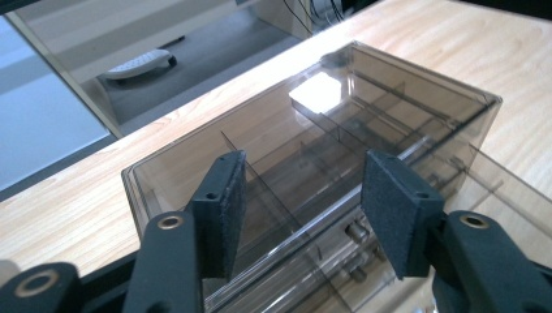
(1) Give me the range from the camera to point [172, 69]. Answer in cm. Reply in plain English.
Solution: Depth: 164.1 cm.
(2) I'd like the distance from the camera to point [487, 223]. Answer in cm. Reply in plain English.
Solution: Point [487, 223] sits about 6.4 cm away.
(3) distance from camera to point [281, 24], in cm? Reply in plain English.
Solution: About 169.3 cm.
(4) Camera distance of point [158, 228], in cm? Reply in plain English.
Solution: Around 6.4 cm.
